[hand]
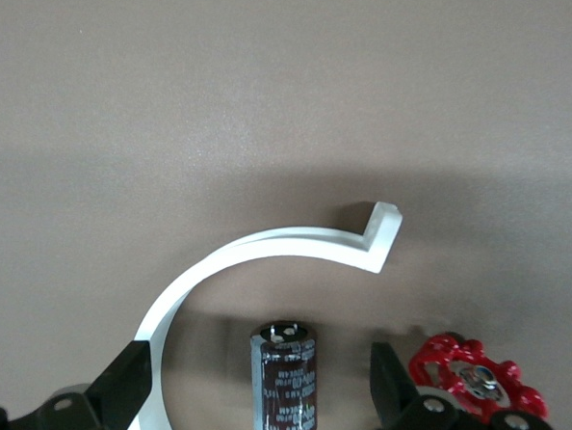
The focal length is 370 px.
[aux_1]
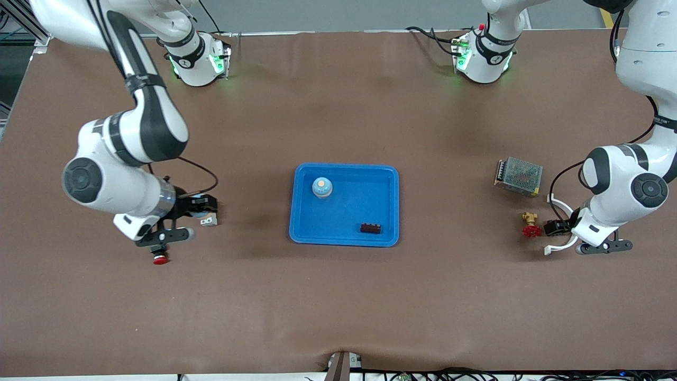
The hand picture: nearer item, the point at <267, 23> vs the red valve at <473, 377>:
red valve at <473, 377>
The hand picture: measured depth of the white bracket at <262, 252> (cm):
15.6
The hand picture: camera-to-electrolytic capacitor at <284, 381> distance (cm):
15.6
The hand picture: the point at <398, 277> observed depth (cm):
17.5
